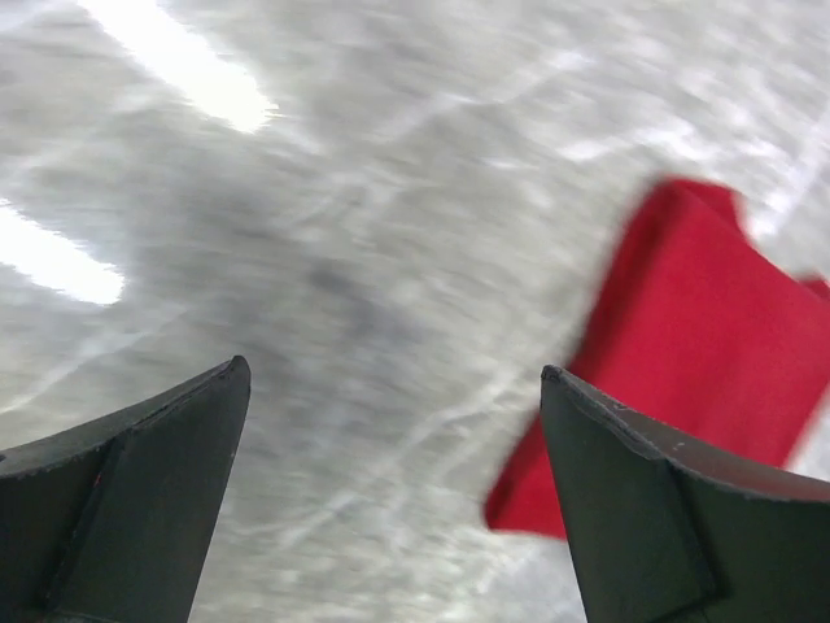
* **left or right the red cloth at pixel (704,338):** Right
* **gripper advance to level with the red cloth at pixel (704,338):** 10 cm
